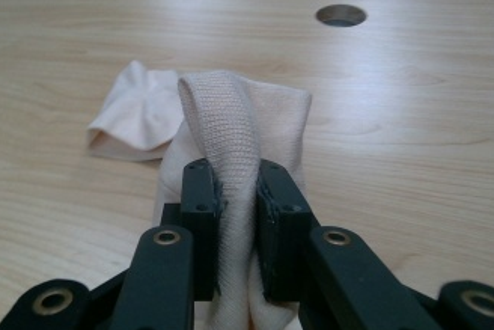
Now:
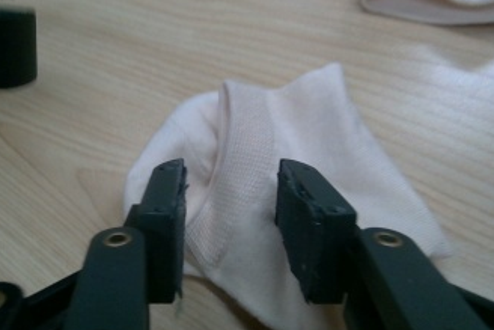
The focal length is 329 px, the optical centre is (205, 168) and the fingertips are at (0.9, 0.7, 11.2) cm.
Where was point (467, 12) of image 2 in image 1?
[147, 153]
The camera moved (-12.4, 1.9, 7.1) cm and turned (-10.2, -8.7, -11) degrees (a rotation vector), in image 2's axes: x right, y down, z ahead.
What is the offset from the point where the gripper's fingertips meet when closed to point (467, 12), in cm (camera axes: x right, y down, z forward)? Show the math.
In image 1: (147, 153)
Lens distortion: small
Corrected for the turn = (147, 153) rotated by (10.2, 8.7, 11) degrees = (206, 88)
Parallax in x = 206 - 467 = -261 px
Pixels from centre = 206 - 205 = 1 px
Depth = (focal length * move right - pixels from centre * move ahead) / parallax = (329 * (-12.4) - 1 * 7.1) / (-261) = (-4079.6 - 7.1) / (-261) = -4086.7 / (-261) = 15.7 cm
Right of the camera = (x - centre x) * depth / focal length = (467 - 205) * 15.7 / 329 = 12.5 cm
Down from the camera = (y - centre y) * depth / focal length = (12 - 168) * 15.7 / 329 = -7.4 cm
From the fingertips = (right, down, depth) - fingertips = (12.5, -7.4, 15.7) - (0.9, 0.7, 11.2) = (11.6, -8.1, 4.5) cm
Is that point where the fingertips would close? no
